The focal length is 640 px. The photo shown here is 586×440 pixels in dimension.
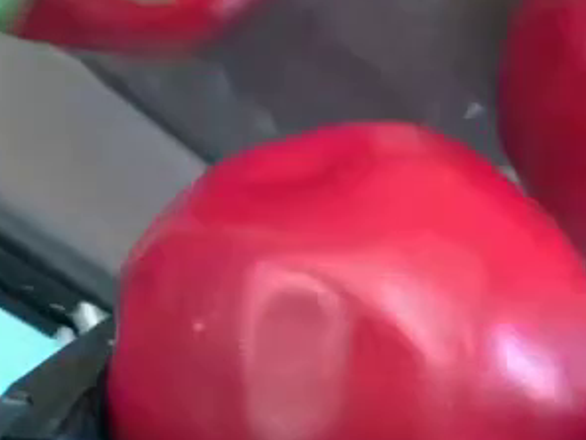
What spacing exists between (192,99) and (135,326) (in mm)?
93

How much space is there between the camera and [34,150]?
0.558 ft

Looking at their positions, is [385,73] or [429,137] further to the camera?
[385,73]

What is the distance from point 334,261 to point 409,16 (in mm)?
93

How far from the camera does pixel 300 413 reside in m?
0.07

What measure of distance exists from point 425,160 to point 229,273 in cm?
2.7

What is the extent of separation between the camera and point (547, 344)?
0.07 meters

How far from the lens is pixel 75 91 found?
16.0 cm

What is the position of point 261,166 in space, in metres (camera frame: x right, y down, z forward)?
(-0.004, -0.007, 0.080)

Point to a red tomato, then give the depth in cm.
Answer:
(358,366), 6.4 cm

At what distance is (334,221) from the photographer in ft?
0.23

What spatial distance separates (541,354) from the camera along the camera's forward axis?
0.07 meters

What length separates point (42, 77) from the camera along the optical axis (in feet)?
0.52

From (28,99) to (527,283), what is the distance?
0.447 ft

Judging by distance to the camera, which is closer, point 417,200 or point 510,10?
point 417,200

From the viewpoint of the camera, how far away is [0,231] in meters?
0.18

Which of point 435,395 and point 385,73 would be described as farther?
point 385,73

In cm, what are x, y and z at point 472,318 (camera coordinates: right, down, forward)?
(1.9, 1.0, 6.5)
